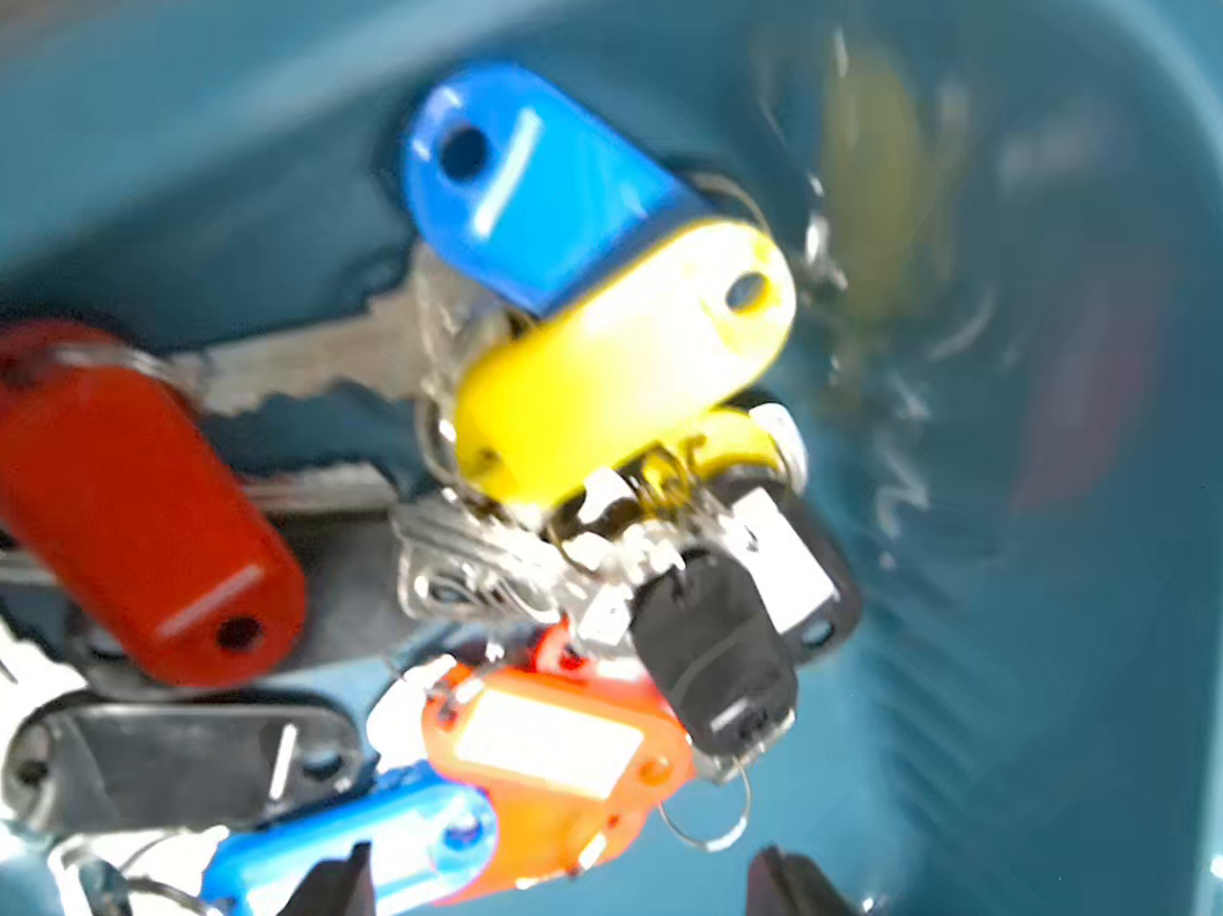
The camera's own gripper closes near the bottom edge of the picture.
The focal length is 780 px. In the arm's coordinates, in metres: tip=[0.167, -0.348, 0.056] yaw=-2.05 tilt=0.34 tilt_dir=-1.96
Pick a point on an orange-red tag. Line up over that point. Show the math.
Orange-red tag: pixel (558, 748)
Going straight down, the gripper lands at: (470, 718)
Offset right in the picture: about 0.015 m
Offset up in the picture: about -0.010 m
Picture right, in the arm's axes = (cos(yaw), sin(yaw)) = (cos(-2.05), sin(-2.05)) = (-0.461, -0.887)
Picture up, in the arm's axes = (-sin(yaw), cos(yaw)) = (0.887, -0.461)
Move = offset right * picture right + offset up * picture up = 0.015 * (-0.461, -0.887) + (-0.010) * (0.887, -0.461) = (-0.016, -0.009) m
Target = tip + move = (0.167, -0.348) + (-0.016, -0.009) = (0.151, -0.357) m
Distance to move = sqrt((-0.016)^2 + (-0.009)^2) = 0.018 m
Lined up already (within 0.02 m)? 0.018 < 0.02, so yes
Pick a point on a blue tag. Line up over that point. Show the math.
Blue tag: pixel (414, 834)
Going straight down, the gripper lands at: (470, 718)
Offset right in the picture: about -0.010 m
Offset up in the picture: about -0.022 m
Picture right, in the arm's axes = (cos(yaw), sin(yaw)) = (cos(-2.05), sin(-2.05)) = (-0.461, -0.887)
Picture up, in the arm's axes = (-sin(yaw), cos(yaw)) = (0.887, -0.461)
Move = offset right * picture right + offset up * picture up = -0.010 * (-0.461, -0.887) + (-0.022) * (0.887, -0.461) = (-0.015, 0.019) m
Target = tip + move = (0.167, -0.348) + (-0.015, 0.019) = (0.152, -0.329) m
Distance to move = sqrt((-0.015)^2 + 0.019^2) = 0.024 m
Lined up already (within 0.02 m)? 0.024 >= 0.02, so no
